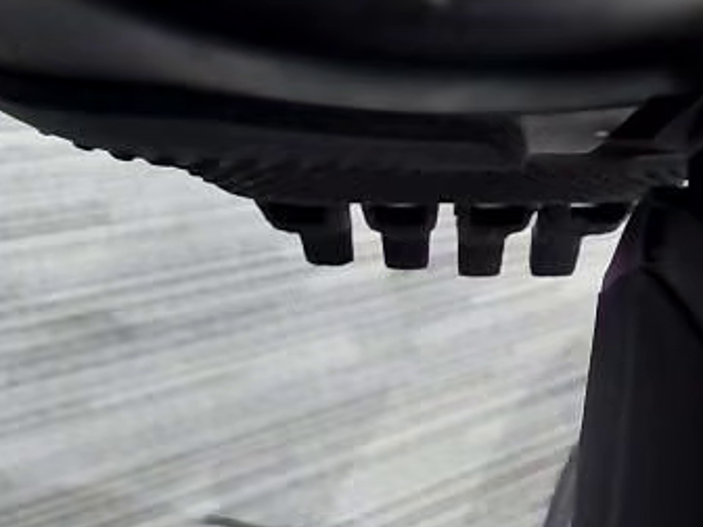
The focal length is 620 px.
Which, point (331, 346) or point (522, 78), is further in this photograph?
point (331, 346)

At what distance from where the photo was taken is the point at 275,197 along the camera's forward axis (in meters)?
0.09

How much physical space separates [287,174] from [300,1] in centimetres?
3.2

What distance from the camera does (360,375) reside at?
638 millimetres

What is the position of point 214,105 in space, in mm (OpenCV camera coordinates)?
(-13, -15, 64)

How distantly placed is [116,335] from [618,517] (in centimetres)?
58.5

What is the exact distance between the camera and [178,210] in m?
0.63

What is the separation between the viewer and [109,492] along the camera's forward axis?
0.56 meters

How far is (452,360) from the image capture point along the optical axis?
2.183 ft

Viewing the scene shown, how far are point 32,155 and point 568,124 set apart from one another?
632 millimetres

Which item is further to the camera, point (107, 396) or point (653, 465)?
point (107, 396)

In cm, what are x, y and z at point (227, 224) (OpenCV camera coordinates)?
(-12.0, -3.6, 64.3)

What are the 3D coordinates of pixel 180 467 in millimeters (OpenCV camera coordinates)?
(-152, 186, 582)

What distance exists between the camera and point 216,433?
59.5 cm

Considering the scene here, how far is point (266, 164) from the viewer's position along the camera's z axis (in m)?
0.08

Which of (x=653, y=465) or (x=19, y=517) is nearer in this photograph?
(x=653, y=465)

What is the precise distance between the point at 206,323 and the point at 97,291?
94 mm

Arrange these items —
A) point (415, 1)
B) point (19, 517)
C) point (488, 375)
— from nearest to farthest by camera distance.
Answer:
point (415, 1)
point (19, 517)
point (488, 375)

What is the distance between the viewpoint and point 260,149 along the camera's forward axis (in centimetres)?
7.1

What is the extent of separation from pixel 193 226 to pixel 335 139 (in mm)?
585

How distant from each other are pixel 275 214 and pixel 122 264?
1.766 feet

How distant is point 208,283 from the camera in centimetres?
62.3

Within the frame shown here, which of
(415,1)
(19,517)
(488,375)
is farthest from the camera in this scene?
(488,375)
